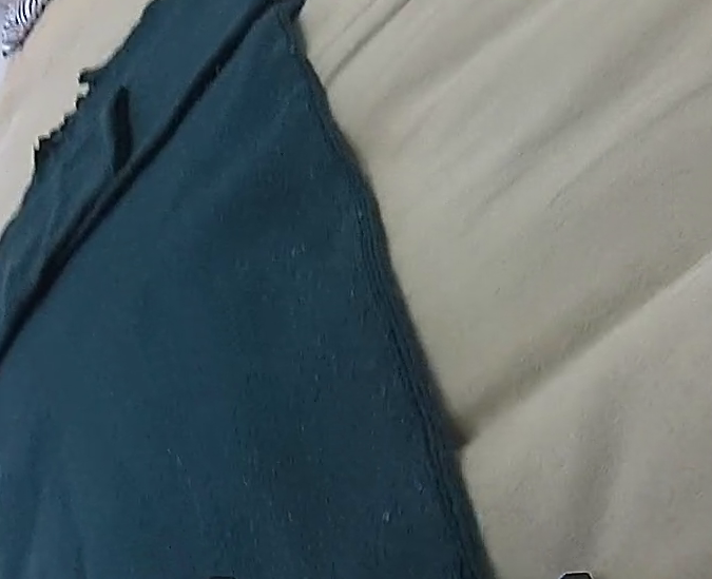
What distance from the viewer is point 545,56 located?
186 millimetres

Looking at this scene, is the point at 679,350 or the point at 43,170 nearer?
the point at 679,350

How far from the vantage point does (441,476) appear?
152 millimetres

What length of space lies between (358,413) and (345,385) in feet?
0.04

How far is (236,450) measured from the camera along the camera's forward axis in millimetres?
213

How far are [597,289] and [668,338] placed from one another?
0.089ft

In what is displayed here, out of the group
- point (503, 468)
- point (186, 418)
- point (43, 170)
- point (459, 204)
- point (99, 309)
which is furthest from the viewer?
point (43, 170)

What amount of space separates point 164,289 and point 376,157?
0.12 metres

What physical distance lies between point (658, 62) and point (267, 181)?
0.16 m

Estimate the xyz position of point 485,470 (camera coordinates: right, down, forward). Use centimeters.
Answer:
(3.0, 4.1, 14.5)

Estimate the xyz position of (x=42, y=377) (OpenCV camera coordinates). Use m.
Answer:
(-0.202, 0.048, 0.386)

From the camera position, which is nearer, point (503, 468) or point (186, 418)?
point (503, 468)

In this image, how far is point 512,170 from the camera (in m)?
0.18

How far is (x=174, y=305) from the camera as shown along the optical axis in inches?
11.11

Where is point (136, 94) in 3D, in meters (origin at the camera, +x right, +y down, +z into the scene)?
(-0.157, -0.146, 0.442)

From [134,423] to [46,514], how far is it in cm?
10.7

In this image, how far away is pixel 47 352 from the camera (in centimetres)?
39.4

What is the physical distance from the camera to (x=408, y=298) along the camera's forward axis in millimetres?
187

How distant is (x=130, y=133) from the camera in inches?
16.81

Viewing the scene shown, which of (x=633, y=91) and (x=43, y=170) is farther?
(x=43, y=170)

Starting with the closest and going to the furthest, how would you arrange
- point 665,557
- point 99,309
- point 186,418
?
1. point 665,557
2. point 186,418
3. point 99,309

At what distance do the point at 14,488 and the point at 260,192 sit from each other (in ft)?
0.86

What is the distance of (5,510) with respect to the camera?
0.37 metres
